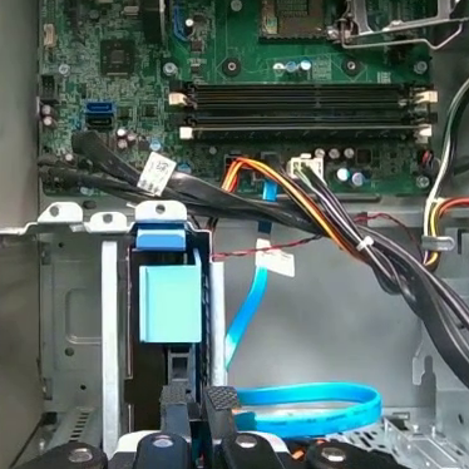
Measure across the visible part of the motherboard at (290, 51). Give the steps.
True size ≈ 24.0 cm
Edges: (42, 46), (429, 54)
Size in pixels = √((429 − 42)² + (54 − 46)²) = 387 px
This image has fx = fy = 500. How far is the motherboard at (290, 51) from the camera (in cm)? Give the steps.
Distance = focal length × true size ÷ size in pixels = 500 × 24.0 ÷ 387 = 31.0 cm
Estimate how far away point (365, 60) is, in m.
0.31
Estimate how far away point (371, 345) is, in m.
0.32
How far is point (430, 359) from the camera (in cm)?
26.7
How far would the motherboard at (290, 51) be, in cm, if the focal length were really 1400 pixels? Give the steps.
Distance = focal length × true size ÷ size in pixels = 1400 × 24.0 ÷ 387 = 86.8 cm
